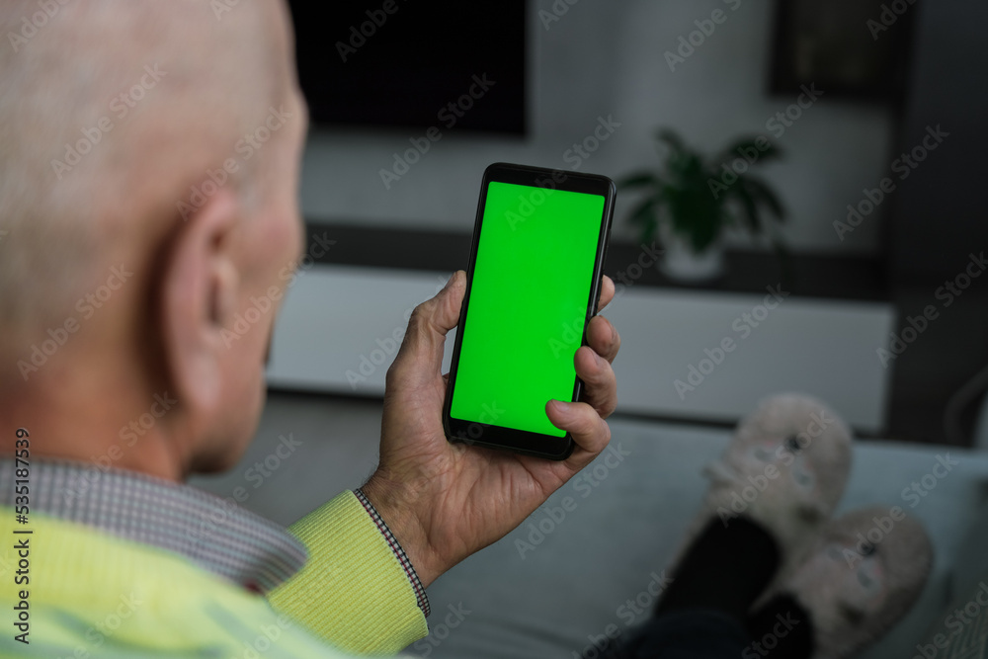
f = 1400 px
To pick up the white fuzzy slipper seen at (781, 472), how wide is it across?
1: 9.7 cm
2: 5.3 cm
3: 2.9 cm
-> 1
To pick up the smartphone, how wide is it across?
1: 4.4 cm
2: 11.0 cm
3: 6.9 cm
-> 3
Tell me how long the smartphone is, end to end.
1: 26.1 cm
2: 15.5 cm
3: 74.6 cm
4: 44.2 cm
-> 2
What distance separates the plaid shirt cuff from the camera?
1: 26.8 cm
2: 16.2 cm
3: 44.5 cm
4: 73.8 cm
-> 4
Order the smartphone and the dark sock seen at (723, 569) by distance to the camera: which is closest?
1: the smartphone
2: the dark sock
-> 1
